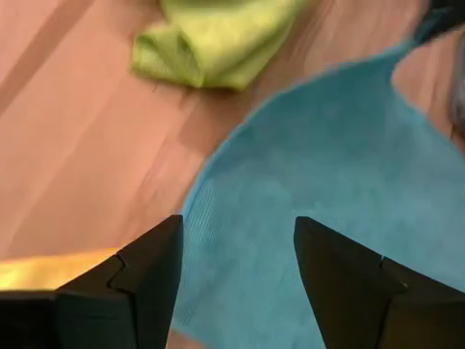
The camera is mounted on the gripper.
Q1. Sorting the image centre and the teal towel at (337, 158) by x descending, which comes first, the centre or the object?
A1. the object

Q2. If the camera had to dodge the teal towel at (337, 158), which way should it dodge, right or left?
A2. left

